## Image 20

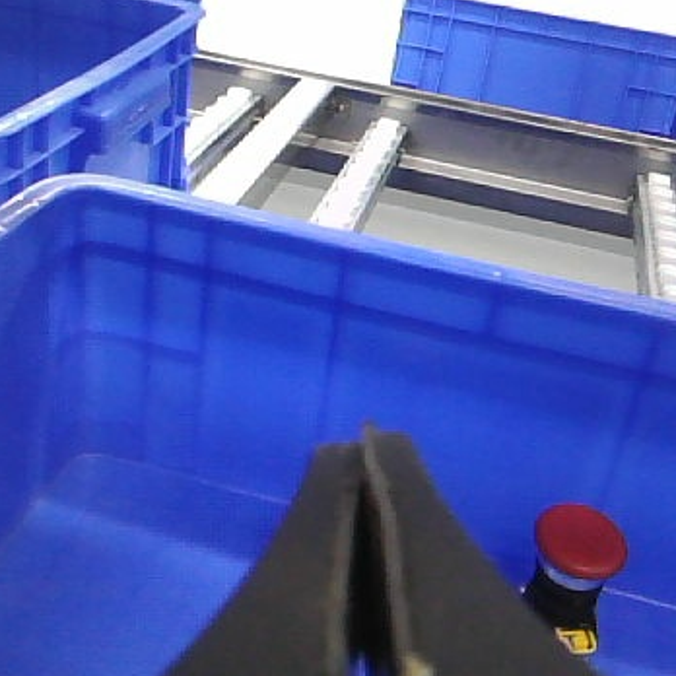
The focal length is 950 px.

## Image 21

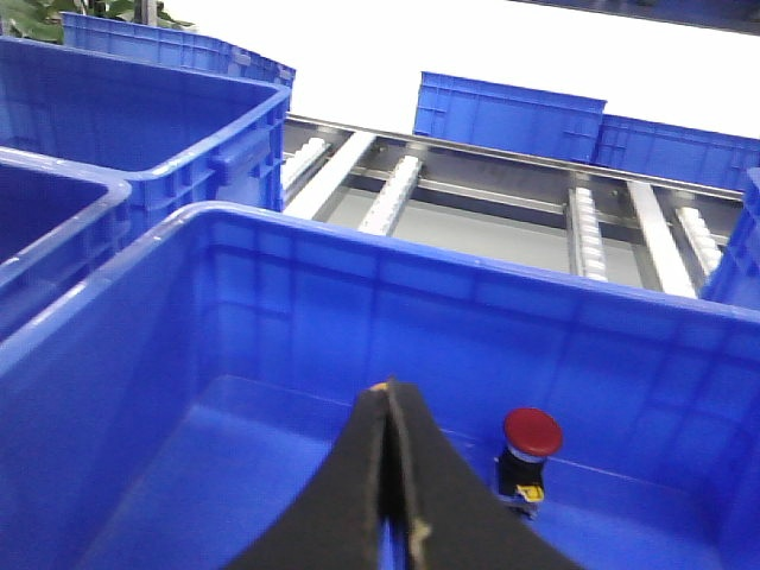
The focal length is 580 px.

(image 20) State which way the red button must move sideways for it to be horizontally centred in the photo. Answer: left
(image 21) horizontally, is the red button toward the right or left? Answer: right
